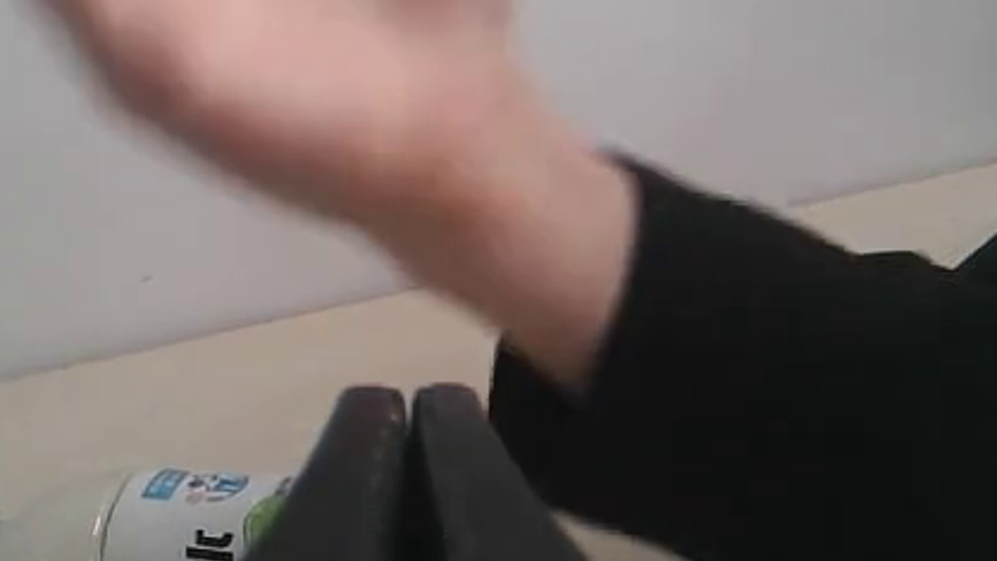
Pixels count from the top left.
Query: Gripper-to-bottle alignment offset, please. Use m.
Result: left: 0.100 m and down: 0.209 m
